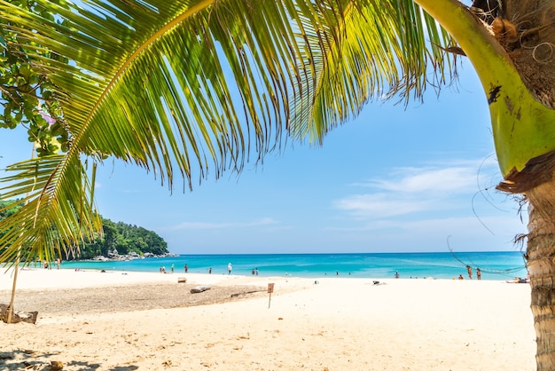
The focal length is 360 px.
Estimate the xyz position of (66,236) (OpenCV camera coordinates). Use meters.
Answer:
(-1.31, 0.32, 2.27)

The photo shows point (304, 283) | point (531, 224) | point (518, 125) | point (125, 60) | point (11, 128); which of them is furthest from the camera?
point (304, 283)

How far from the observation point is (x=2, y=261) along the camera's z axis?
205cm

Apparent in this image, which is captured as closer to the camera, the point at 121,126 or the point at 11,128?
the point at 121,126

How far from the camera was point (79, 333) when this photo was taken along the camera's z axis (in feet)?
24.1

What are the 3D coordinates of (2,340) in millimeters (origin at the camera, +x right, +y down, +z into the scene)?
(-4831, 2715, 6398)

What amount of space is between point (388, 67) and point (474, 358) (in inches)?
214

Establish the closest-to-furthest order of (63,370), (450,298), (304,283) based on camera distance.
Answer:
(63,370) < (450,298) < (304,283)

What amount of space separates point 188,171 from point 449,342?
22.1ft

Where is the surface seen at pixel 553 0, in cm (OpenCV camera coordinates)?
(86, -58, 114)

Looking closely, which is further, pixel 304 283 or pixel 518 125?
pixel 304 283

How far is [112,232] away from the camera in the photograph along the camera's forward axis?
7525 centimetres

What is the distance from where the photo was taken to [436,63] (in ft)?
6.72

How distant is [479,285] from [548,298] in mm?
17934

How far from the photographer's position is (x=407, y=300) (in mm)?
12367

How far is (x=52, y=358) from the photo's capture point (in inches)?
204

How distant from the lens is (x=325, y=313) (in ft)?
31.8

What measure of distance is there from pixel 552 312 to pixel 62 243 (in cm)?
254

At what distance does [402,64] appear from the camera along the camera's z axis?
6.61 ft

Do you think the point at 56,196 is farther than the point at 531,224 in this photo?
Yes

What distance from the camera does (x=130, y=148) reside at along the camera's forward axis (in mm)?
1958

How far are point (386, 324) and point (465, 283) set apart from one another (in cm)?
1126

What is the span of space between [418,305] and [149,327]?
307 inches
